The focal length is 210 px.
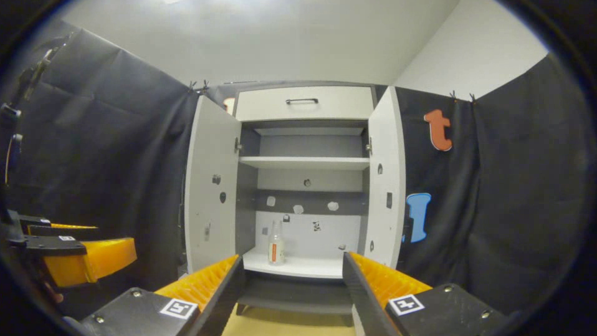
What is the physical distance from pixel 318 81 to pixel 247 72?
2221 millimetres

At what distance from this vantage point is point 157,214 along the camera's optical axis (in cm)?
85.7

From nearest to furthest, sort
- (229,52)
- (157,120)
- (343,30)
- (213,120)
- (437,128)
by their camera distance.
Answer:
(213,120) → (157,120) → (437,128) → (343,30) → (229,52)

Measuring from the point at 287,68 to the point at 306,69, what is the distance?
0.868 feet

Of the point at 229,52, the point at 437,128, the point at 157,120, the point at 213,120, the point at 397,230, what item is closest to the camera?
the point at 397,230

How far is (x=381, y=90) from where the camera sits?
3.410 ft

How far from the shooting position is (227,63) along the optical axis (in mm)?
2213

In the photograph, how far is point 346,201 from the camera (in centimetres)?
88.3

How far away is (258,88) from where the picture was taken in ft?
2.443

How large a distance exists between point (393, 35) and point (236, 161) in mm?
2384

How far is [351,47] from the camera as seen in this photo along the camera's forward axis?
196.8 centimetres

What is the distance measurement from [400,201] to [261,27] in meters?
2.285

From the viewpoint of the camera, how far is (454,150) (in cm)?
92.1

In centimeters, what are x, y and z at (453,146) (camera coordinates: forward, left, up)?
(92.7, -92.3, 15.0)

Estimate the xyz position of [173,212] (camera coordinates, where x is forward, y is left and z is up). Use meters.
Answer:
(0.956, 0.712, -0.288)

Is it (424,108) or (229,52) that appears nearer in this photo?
(424,108)

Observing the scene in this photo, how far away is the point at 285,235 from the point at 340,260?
0.952ft

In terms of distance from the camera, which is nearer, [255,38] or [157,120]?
[157,120]

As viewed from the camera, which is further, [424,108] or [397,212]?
[424,108]

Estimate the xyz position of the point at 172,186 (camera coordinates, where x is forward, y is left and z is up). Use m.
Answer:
(0.974, 0.718, -0.113)

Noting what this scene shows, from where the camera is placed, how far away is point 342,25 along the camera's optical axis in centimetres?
161.2

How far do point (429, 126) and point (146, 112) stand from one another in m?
1.541

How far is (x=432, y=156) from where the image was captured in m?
0.939
